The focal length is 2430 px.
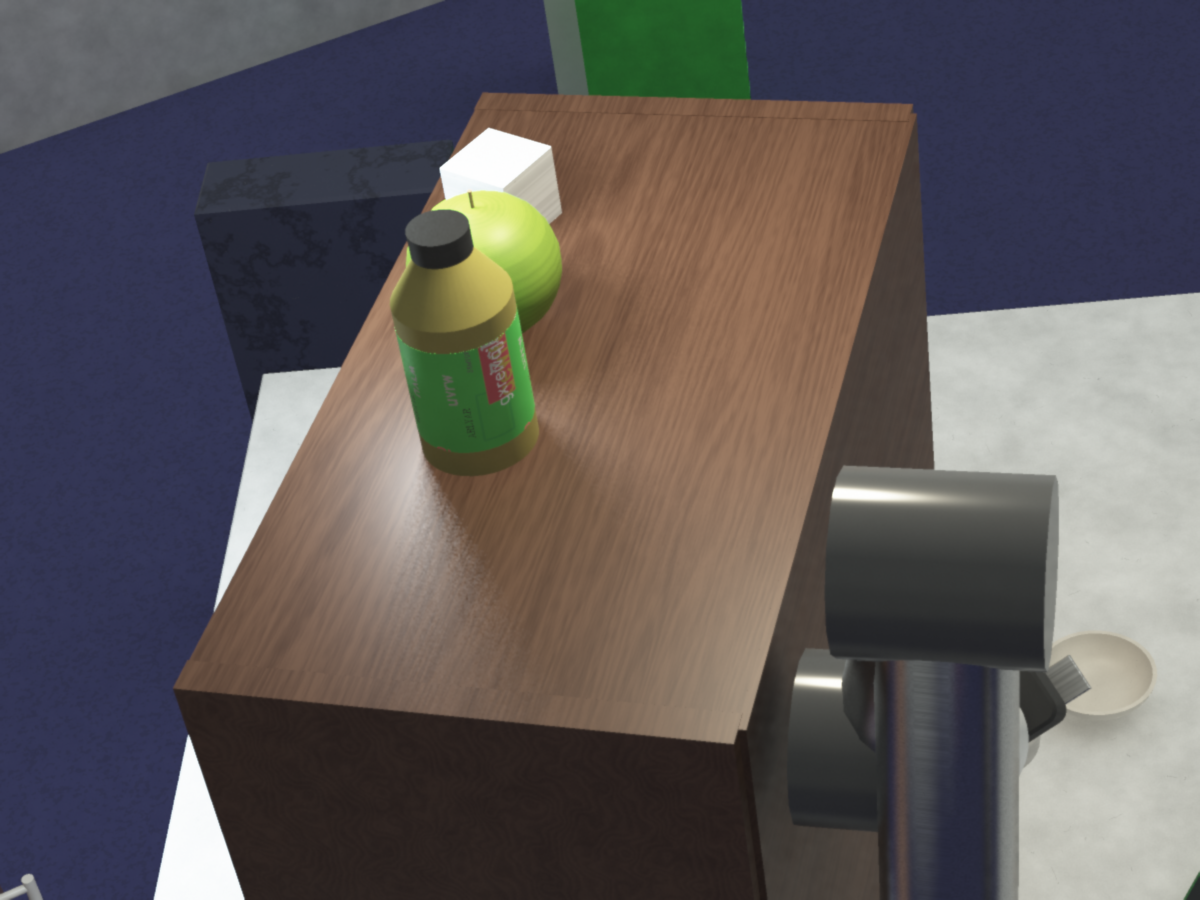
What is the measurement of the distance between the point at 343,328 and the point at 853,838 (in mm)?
1643

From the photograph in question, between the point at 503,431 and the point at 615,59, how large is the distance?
262.7 centimetres

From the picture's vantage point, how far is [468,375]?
114.2 cm

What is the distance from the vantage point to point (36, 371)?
12.105ft

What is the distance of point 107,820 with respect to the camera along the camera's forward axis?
2.956 m

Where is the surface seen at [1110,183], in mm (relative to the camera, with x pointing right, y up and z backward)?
(778, 406, -3712)

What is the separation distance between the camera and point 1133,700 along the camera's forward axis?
1.682 meters

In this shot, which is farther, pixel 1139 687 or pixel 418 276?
pixel 1139 687

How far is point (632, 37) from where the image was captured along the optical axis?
3703 mm

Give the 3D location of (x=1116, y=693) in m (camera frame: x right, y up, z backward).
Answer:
(0.359, -0.169, -1.693)

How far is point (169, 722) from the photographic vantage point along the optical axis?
120.96 inches

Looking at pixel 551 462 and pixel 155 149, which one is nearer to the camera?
pixel 551 462

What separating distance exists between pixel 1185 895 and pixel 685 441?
0.572m

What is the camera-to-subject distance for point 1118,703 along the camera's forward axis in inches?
66.35

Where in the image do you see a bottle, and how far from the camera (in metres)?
[462, 350], 1.133 metres

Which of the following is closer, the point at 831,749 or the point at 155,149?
the point at 831,749

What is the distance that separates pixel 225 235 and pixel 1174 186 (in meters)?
1.586

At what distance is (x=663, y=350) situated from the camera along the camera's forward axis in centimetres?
123.9
